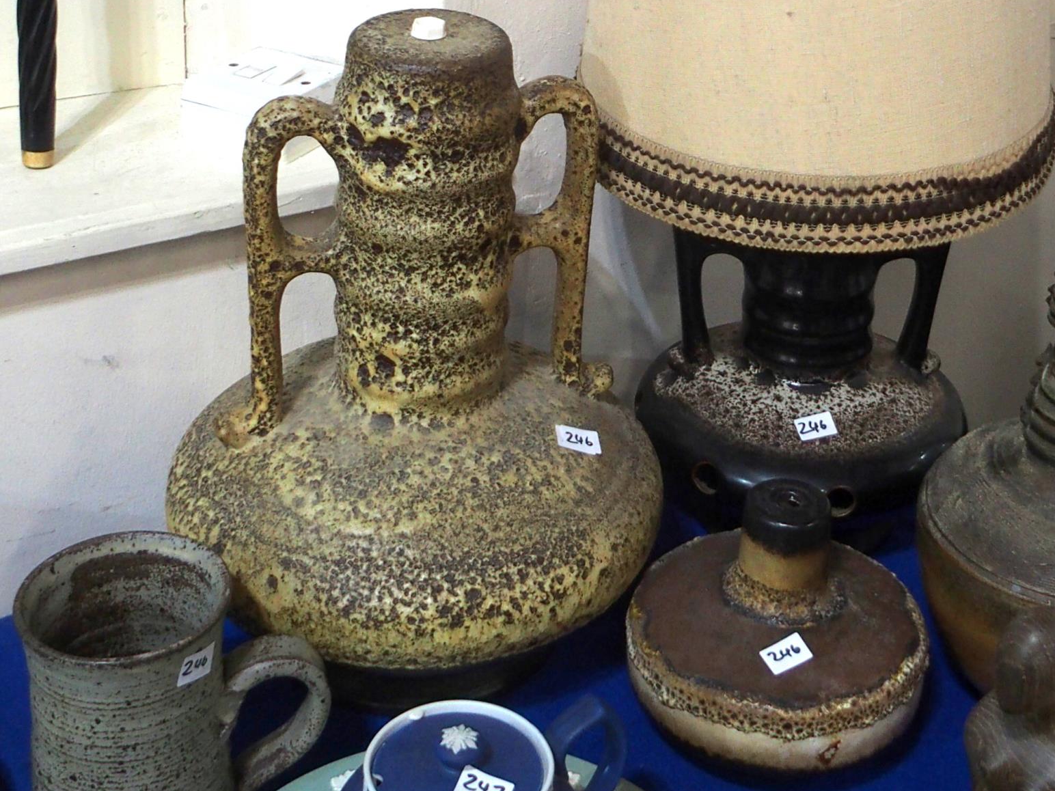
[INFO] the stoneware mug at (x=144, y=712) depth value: 100.8 cm
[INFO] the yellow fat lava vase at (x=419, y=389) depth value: 112.1 cm
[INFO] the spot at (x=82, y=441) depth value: 123.1 cm
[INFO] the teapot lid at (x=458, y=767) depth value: 97.6 cm
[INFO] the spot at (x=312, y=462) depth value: 111.0 cm
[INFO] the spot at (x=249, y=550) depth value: 108.7 cm
